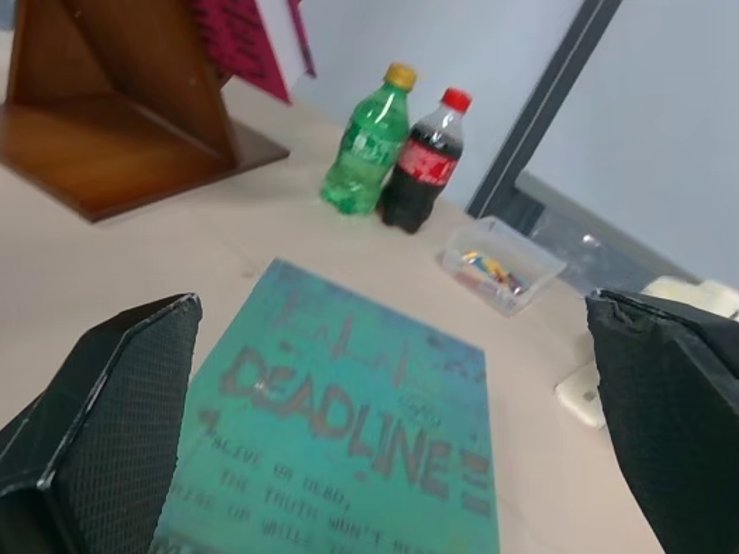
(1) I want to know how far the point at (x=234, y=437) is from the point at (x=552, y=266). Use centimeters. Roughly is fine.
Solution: 42
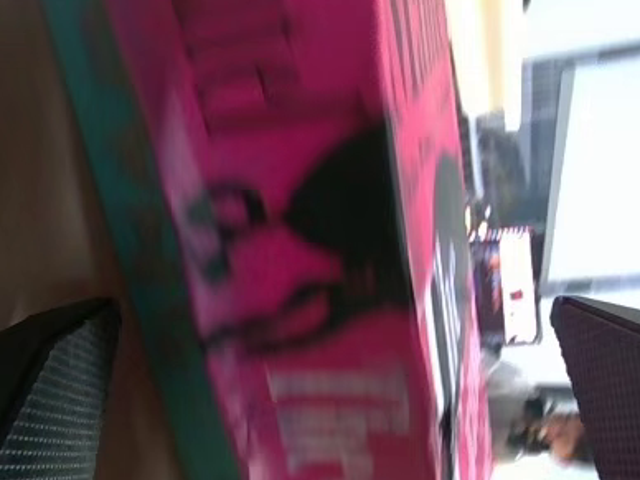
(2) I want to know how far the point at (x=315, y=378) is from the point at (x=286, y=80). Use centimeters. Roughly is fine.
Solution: 4
